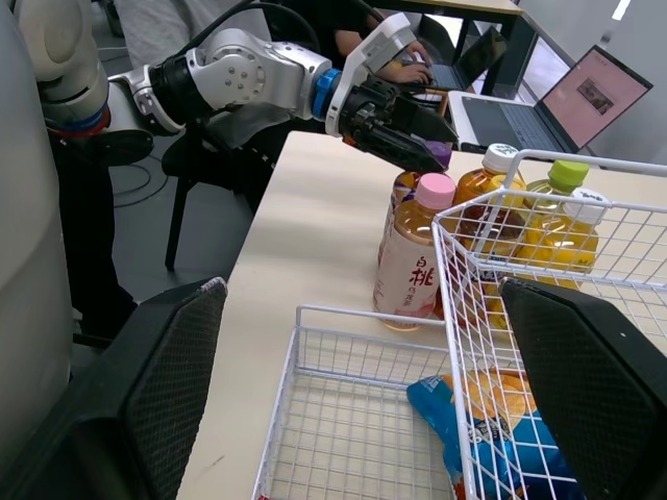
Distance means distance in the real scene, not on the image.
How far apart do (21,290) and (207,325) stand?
233 millimetres

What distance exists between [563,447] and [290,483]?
10.76 inches

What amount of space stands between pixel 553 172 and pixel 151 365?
0.413 m

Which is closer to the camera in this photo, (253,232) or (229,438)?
(229,438)

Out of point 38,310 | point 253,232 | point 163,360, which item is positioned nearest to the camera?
point 163,360

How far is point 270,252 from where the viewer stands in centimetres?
48.4

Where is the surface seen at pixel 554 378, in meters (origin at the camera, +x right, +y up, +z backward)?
(0.044, -0.025, -0.080)

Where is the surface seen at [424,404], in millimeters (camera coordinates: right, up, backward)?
(74, -121, -328)

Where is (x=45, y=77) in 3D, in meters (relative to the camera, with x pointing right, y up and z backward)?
(-0.213, 0.132, -0.299)

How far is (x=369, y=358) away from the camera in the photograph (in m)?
0.386

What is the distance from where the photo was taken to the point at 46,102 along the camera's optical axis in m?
0.333

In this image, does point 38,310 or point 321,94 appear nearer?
point 38,310

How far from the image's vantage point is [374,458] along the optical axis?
1.052 feet

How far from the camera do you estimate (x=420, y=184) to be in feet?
1.110

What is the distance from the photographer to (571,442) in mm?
75

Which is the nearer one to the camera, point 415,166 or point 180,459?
point 180,459

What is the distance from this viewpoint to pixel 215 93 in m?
0.387

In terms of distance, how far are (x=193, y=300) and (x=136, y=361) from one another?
2.0 cm

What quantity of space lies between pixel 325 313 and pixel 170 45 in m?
0.803

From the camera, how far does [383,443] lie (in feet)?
1.084

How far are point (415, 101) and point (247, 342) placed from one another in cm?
29.4

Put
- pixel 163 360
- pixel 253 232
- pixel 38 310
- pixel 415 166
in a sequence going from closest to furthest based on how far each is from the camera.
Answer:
pixel 163 360, pixel 38 310, pixel 415 166, pixel 253 232

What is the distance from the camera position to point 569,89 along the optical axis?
124.5 centimetres
